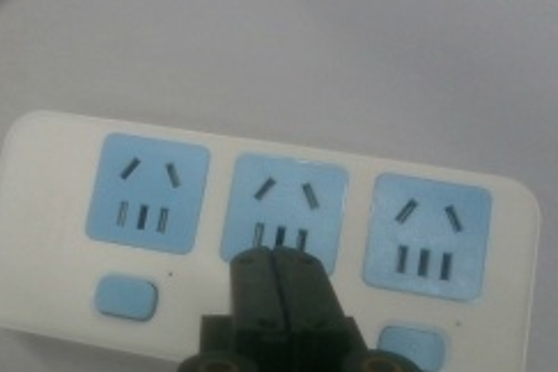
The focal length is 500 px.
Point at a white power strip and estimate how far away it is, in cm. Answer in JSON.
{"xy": [132, 203], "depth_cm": 15.2}
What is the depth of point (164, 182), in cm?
15.2
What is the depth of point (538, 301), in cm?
16.9
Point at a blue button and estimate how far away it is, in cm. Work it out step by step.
Pixel: (125, 292)
Edges: (96, 290), (155, 302)
Size in the image = √((155 − 96)² + (302 − 290)²) = 60 px
Real size ≈ 1.8 cm
Depth = focal length × real size ÷ size in the image = 500 × 1.8 ÷ 60 = 15.0 cm
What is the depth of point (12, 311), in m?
0.151
